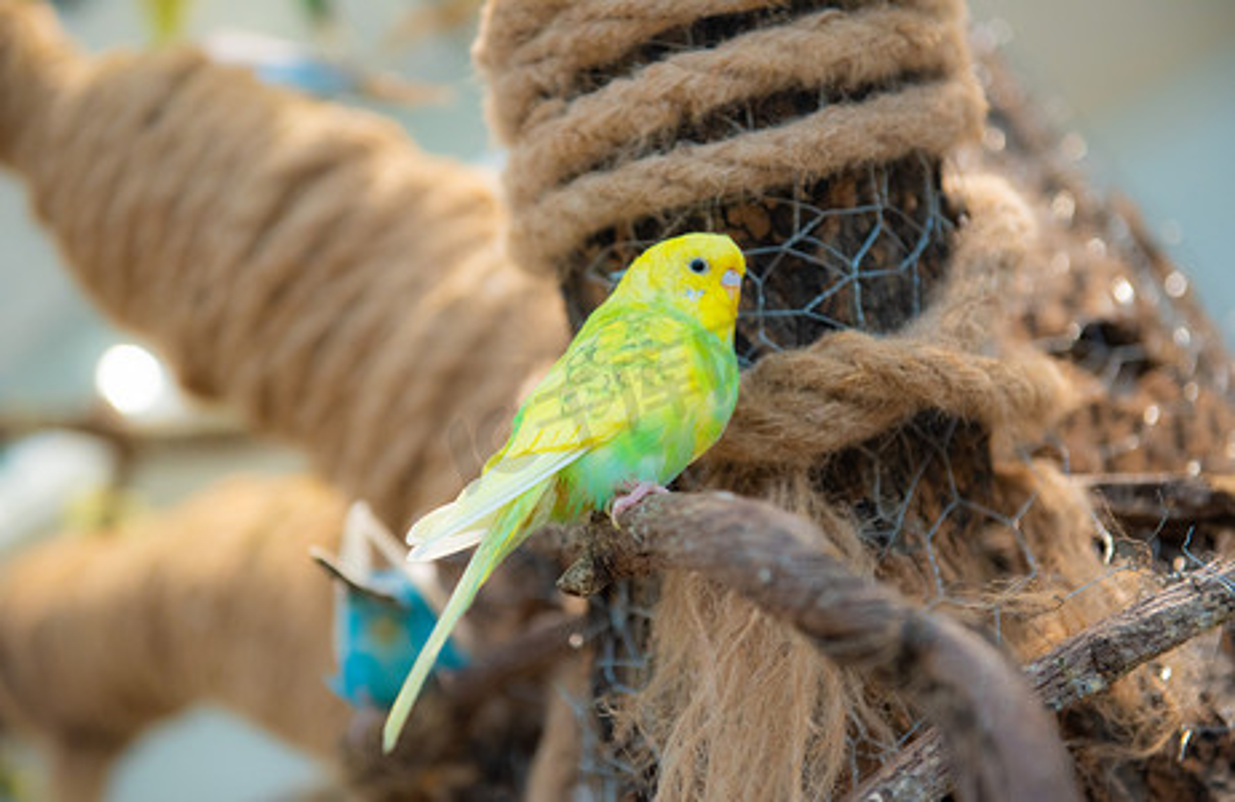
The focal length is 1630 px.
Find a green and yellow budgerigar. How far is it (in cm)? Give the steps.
Pixel: (597, 421)
Edges: (383, 741), (741, 255)
Span in the image = √((741 − 383)² + (741 − 255)²) = 604 px
Real span ≈ 17.0 cm
Depth = focal length × real span ÷ span in the image = 1630 × 17.0 ÷ 604 = 45.9 cm
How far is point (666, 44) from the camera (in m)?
0.508
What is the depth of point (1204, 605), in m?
0.435
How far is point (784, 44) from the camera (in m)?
0.492
